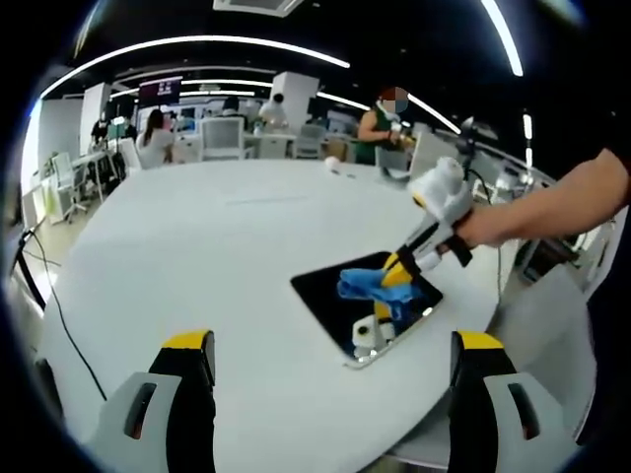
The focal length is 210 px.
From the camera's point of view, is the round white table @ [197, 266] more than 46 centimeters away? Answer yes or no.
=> no
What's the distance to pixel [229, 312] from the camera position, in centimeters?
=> Around 23.8 centimeters.
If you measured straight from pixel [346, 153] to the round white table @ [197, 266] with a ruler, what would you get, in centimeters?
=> Approximately 434.2 centimeters.
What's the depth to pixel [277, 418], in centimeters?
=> Approximately 14.1 centimeters.
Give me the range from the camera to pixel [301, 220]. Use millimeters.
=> About 498 millimeters from the camera.
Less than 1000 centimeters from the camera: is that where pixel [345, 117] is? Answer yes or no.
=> yes
